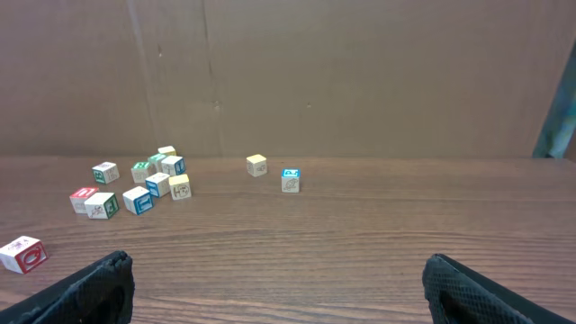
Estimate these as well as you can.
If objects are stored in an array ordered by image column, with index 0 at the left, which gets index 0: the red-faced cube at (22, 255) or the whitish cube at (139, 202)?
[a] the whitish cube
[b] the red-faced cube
[b]
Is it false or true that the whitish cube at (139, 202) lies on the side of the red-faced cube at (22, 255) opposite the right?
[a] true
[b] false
[b]
